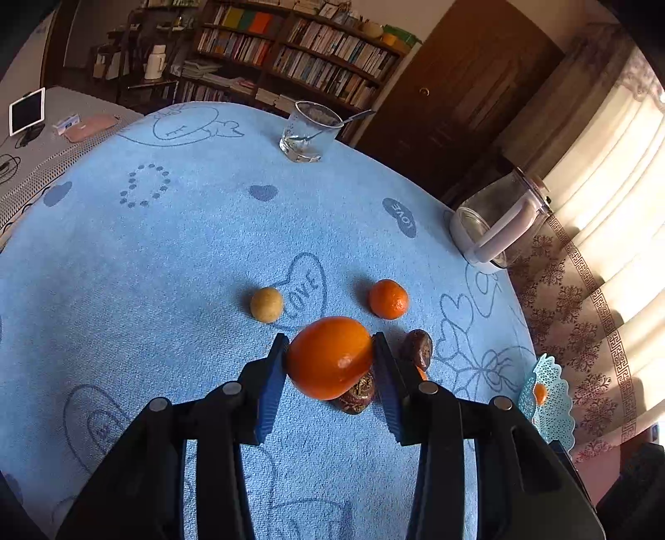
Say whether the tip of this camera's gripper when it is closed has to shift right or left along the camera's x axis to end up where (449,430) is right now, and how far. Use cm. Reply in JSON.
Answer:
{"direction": "right", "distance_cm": 3.3}

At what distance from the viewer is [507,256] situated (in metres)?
0.39

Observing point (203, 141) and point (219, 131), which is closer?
point (203, 141)

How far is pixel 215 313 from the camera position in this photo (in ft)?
0.57

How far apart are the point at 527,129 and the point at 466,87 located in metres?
0.56

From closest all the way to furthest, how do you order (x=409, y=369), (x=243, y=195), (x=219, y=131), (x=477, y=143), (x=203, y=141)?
(x=409, y=369) → (x=243, y=195) → (x=203, y=141) → (x=219, y=131) → (x=477, y=143)

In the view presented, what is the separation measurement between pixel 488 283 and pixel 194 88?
2434mm

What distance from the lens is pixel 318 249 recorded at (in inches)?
10.01

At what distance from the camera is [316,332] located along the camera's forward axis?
0.339ft

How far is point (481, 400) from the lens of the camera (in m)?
0.24

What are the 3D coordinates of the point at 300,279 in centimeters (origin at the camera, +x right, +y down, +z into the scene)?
(-2.7, 0.5, 22.7)

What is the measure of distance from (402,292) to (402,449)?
0.15 m

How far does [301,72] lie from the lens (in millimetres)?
1377

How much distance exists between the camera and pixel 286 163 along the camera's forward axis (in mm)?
321

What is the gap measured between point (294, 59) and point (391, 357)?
6.499ft

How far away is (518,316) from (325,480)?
0.46m

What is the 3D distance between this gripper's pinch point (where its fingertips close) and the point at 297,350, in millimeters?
32

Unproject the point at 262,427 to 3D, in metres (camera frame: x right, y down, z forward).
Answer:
(-0.022, 0.049, 0.069)

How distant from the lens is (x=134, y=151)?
0.20 metres

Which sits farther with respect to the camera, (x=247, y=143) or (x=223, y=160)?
(x=247, y=143)

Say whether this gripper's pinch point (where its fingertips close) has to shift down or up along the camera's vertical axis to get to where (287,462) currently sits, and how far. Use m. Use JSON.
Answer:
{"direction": "down", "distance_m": 0.093}

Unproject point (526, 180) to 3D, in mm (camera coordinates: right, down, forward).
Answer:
(328, -156, 312)

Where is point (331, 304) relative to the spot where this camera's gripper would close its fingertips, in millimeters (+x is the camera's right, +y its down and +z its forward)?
(1, -7, 97)

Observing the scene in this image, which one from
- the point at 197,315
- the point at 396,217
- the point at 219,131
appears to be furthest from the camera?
the point at 396,217

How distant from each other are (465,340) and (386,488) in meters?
0.21

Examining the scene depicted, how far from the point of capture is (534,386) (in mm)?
224

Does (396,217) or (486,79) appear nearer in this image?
(396,217)
